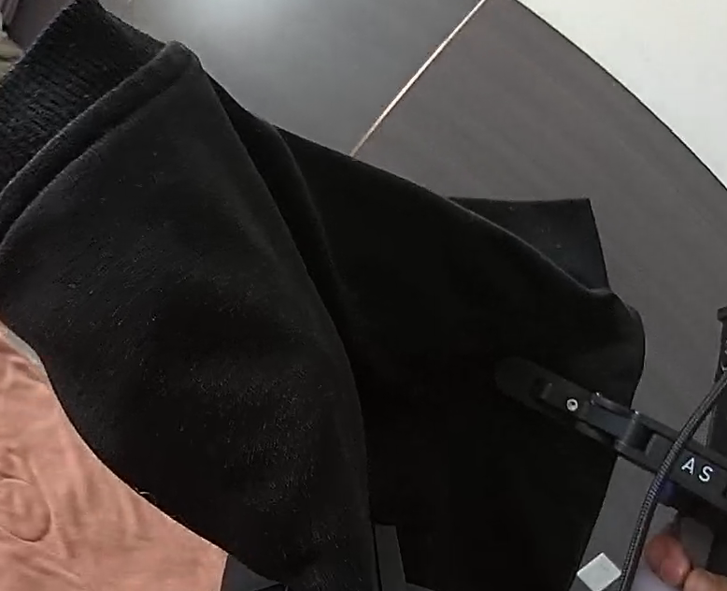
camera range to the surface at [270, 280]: 94 mm
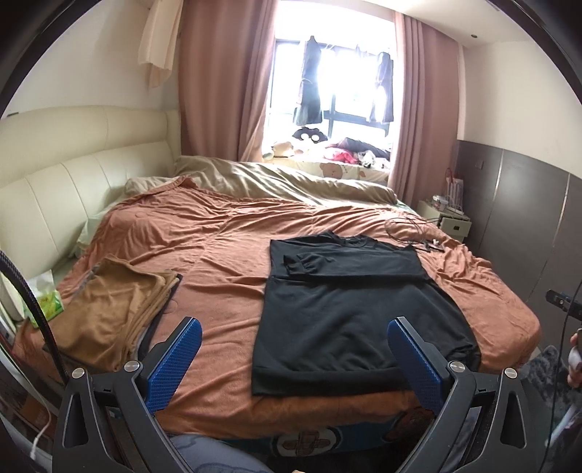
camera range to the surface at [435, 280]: 640 mm
